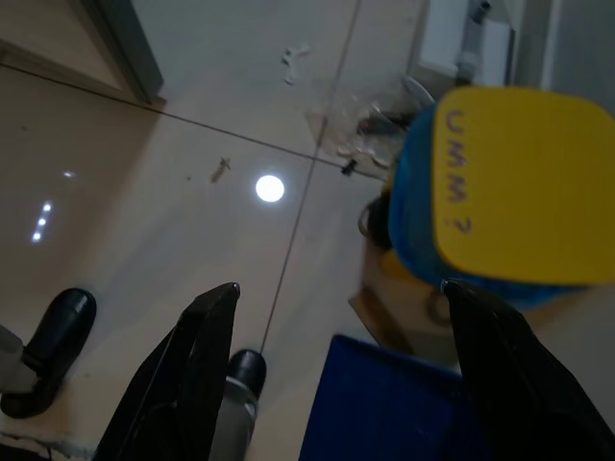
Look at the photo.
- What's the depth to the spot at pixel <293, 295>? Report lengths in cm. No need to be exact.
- 67cm
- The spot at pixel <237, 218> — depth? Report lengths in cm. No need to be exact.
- 69cm
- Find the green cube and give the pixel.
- This photo doesn't show any green cube.
